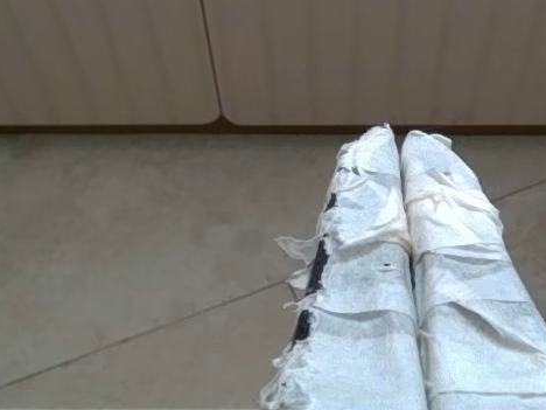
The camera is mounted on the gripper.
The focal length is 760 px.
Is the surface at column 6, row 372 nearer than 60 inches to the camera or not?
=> Yes.
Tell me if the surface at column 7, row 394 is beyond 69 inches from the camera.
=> No.
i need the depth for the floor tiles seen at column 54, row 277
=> 34.7 inches.
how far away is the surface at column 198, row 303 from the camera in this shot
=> 33.4 inches.
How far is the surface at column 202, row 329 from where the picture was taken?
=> 32.7 inches.
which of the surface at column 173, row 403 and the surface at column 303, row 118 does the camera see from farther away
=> The surface at column 303, row 118.
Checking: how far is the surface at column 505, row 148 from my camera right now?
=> 37.2 inches.
